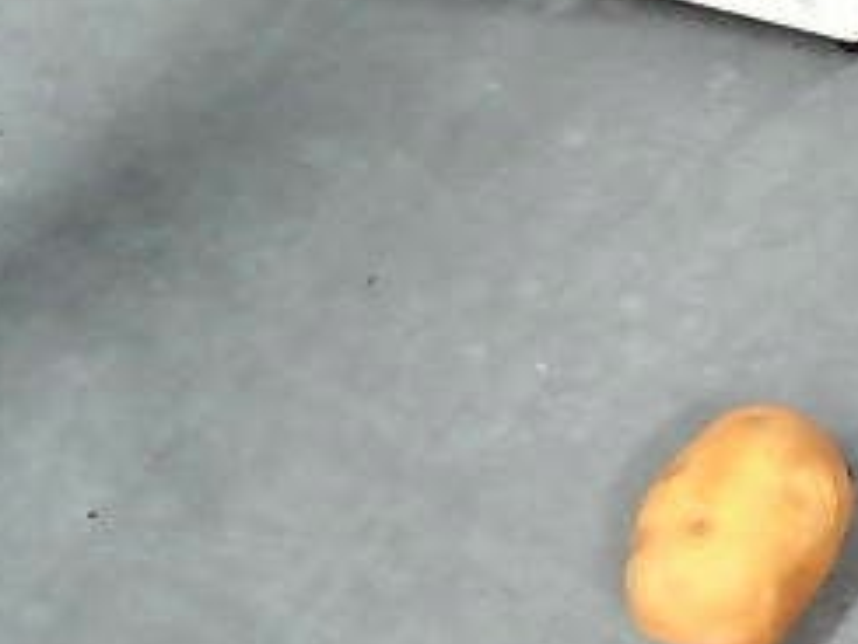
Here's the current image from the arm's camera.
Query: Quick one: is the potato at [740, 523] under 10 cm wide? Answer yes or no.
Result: yes
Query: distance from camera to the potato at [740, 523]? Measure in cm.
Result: roughly 48.2 cm
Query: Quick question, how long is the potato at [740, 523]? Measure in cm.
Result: roughly 8.4 cm
